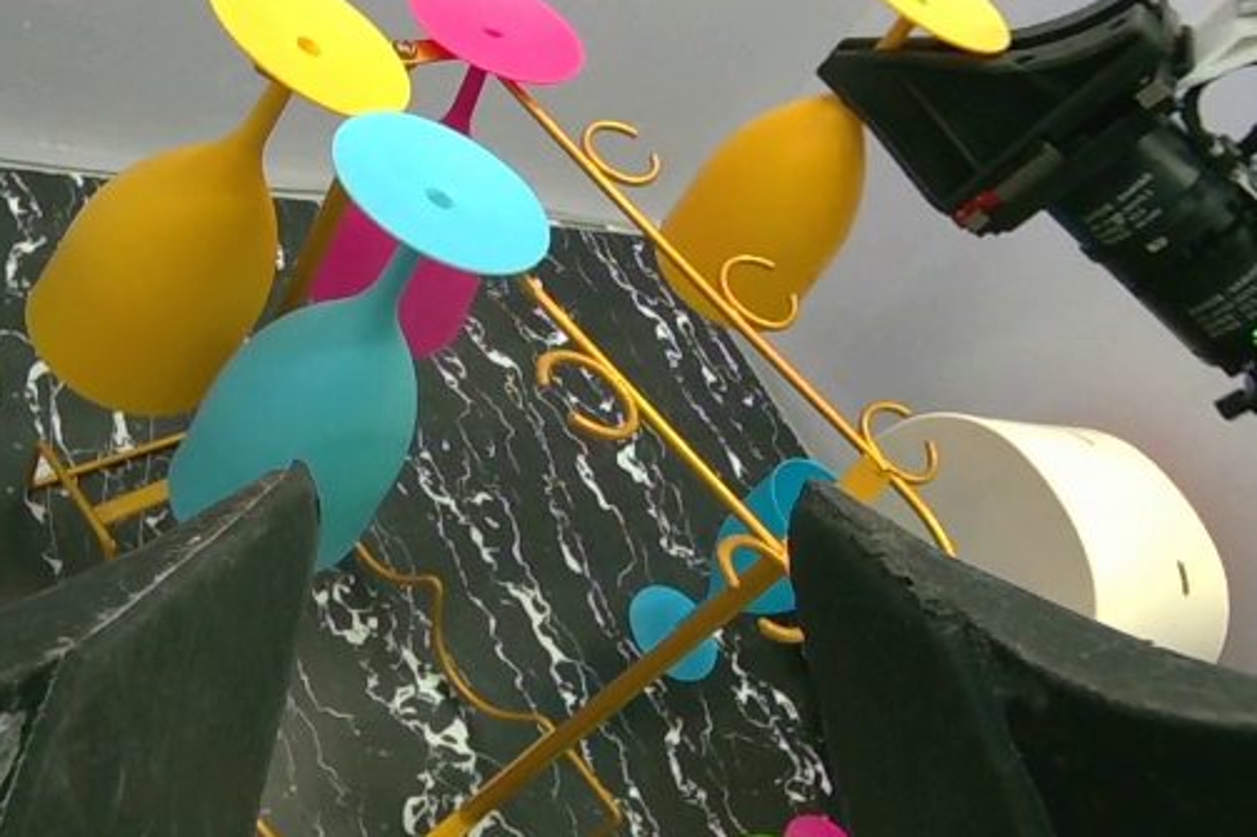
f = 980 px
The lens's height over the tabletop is 501 mm.
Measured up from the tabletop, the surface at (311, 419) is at 250 mm.
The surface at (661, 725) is 0 mm above the tabletop.
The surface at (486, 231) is 335 mm above the tabletop.
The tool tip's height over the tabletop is 399 mm.
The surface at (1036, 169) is 418 mm above the tabletop.
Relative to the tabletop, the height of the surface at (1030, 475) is 240 mm.
